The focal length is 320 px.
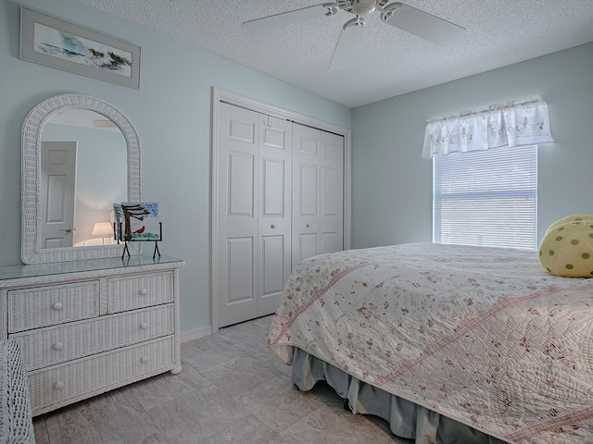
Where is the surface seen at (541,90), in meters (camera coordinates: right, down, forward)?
(2.17, -1.17, 2.80)

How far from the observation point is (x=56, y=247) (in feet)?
6.62

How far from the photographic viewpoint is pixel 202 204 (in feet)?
9.11

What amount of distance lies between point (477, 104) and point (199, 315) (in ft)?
11.0

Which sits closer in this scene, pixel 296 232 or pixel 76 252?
pixel 76 252

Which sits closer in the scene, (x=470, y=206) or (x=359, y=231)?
(x=470, y=206)

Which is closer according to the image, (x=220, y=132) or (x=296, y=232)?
(x=220, y=132)

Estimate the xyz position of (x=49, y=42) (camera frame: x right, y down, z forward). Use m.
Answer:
(-1.57, -1.15, 2.01)

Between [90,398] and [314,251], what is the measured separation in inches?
100

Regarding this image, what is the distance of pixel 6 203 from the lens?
1879mm

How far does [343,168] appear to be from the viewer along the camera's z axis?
4.20 meters

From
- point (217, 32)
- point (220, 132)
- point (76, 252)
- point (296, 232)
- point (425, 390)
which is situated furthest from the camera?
point (296, 232)

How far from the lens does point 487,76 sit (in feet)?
10.2

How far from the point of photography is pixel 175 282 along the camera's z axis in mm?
2115

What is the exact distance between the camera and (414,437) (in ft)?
4.73

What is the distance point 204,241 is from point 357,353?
5.61 ft

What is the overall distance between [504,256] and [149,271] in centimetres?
228

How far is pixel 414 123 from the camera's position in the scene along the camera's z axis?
3.63 m

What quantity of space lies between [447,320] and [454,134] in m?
2.58

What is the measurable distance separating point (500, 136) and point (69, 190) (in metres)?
3.59

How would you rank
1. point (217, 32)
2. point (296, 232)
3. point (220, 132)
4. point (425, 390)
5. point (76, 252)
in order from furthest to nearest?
point (296, 232) > point (220, 132) > point (217, 32) > point (76, 252) > point (425, 390)

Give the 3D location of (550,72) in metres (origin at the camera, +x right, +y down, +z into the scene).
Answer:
(2.22, -1.31, 2.76)

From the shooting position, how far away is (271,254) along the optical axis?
11.1 ft
